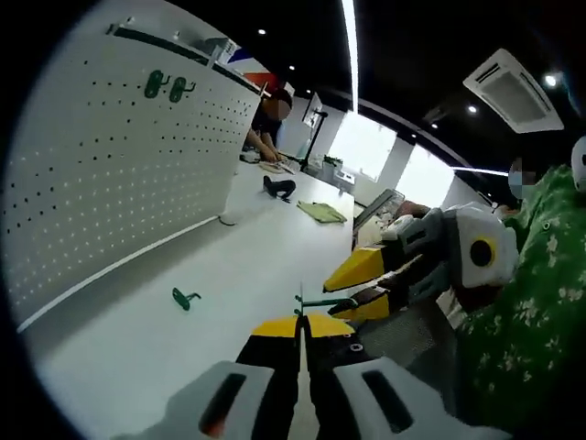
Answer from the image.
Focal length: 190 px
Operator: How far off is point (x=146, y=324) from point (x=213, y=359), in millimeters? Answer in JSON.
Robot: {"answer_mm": 115}
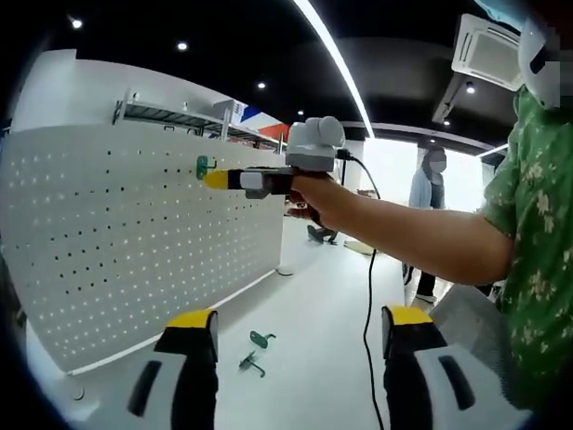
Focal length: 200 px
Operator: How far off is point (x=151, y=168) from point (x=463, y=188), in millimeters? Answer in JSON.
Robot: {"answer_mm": 6552}
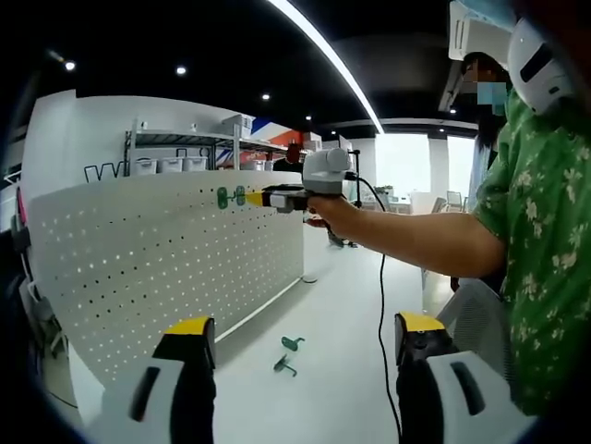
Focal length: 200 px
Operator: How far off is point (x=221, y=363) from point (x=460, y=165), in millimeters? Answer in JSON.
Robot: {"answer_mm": 6445}
